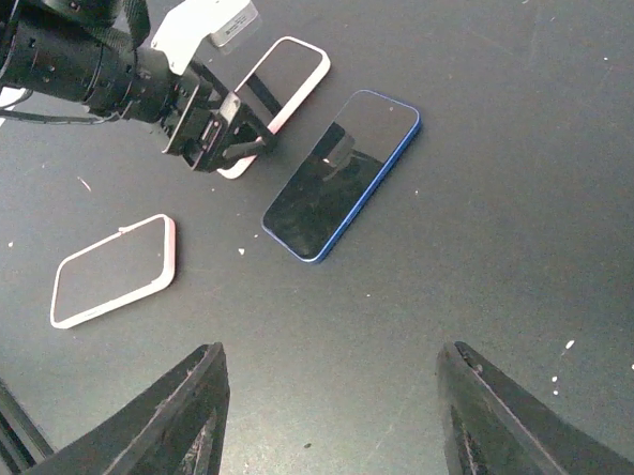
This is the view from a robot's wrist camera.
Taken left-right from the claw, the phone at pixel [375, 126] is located 3.7 cm to the right.
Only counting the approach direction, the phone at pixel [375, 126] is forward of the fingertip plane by 26.7 cm.
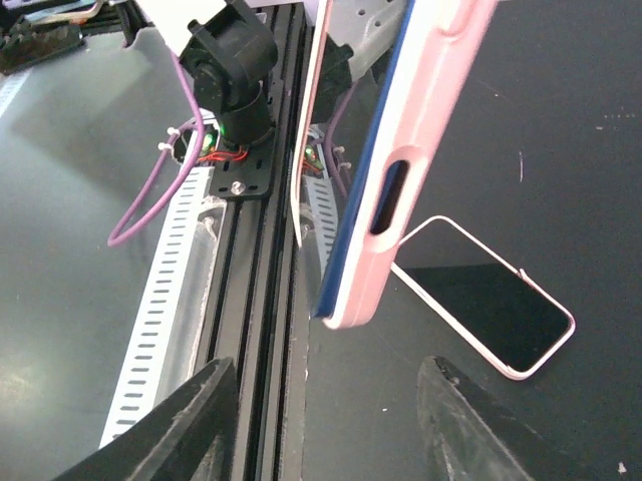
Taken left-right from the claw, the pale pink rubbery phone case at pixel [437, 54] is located 1.7 cm to the right.
